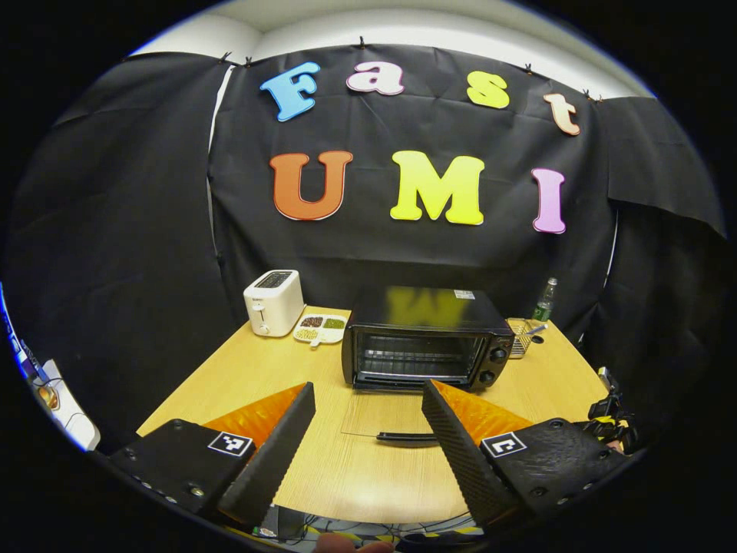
point (399, 124) depth (centimetres): 69.0
point (543, 226) depth (centimetres): 71.2
point (295, 319) depth (centimetres): 69.1
point (562, 379) depth (centimetres): 38.7
point (464, 349) depth (centimetres): 46.0
